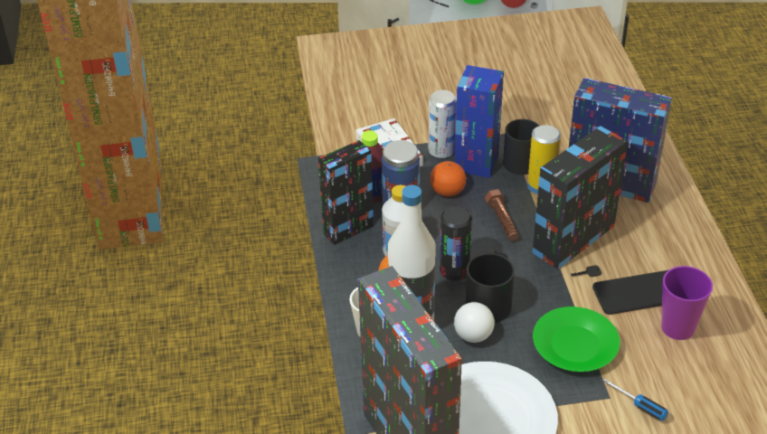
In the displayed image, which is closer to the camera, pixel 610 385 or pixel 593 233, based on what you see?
pixel 610 385

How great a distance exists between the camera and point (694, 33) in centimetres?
422.0

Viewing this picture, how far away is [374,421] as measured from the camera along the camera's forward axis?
1857mm

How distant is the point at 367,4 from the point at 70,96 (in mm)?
826

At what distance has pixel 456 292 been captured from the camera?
2.094 meters

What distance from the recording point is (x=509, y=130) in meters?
2.320

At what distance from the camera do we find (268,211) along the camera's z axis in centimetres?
357.2

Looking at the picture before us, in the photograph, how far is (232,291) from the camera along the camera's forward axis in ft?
10.924

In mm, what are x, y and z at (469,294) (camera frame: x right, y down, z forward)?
(145, 130, 2019)

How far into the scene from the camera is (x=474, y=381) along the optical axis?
6.353 ft

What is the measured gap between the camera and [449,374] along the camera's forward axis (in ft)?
5.212

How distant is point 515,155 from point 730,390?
0.621 m

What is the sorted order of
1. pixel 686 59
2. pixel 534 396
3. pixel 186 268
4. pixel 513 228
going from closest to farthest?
pixel 534 396 < pixel 513 228 < pixel 186 268 < pixel 686 59

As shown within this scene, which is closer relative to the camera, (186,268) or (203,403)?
(203,403)

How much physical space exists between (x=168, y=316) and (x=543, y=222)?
4.850 feet

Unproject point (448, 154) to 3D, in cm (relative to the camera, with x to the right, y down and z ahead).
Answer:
(12.7, -12.3, 235.3)

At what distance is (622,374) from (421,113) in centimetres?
76.6
